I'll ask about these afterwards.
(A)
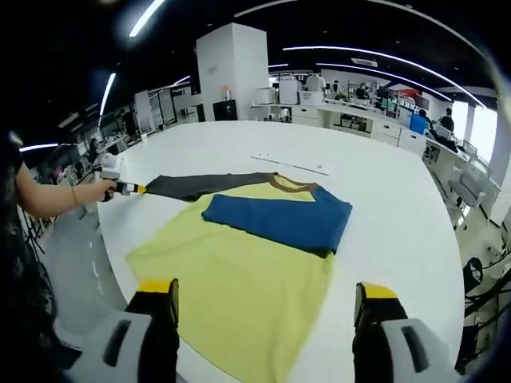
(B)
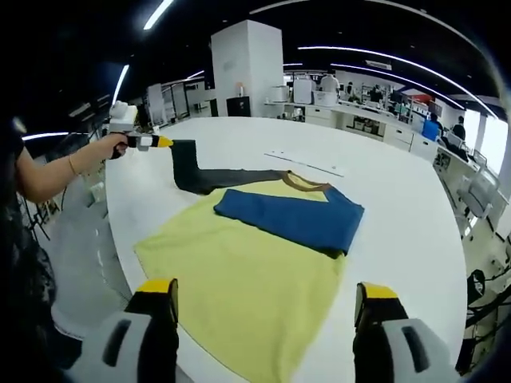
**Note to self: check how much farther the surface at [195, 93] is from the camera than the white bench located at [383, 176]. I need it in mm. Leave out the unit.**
4610

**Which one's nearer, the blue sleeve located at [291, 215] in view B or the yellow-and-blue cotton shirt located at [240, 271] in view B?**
yellow-and-blue cotton shirt

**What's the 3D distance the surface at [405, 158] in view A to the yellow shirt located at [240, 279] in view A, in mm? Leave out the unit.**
899

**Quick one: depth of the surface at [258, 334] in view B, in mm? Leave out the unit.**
172

